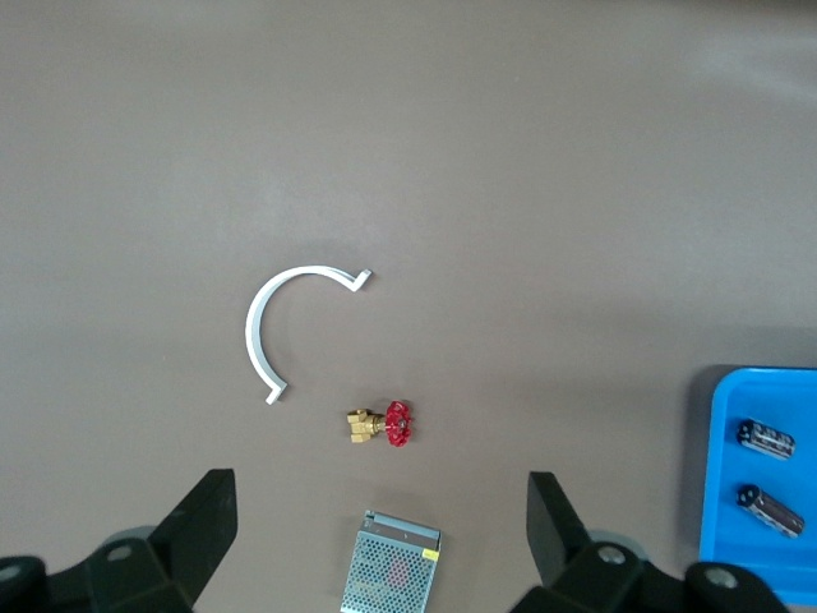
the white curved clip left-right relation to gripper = Left.
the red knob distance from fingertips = 40.5 centimeters.
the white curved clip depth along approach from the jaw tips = 41.1 centimeters.
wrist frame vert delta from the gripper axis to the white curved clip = Up: 5.8 centimeters.
